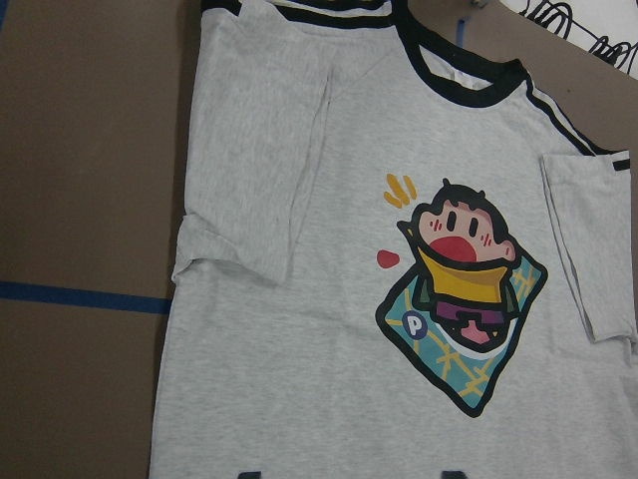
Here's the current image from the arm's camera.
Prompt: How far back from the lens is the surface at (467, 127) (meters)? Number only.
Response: 0.477

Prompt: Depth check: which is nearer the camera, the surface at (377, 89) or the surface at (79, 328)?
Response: surface at (79, 328)

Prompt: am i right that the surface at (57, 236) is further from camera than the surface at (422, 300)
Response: no

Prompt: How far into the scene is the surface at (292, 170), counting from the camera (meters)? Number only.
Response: 0.369

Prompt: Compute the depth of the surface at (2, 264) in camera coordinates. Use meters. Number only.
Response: 0.268

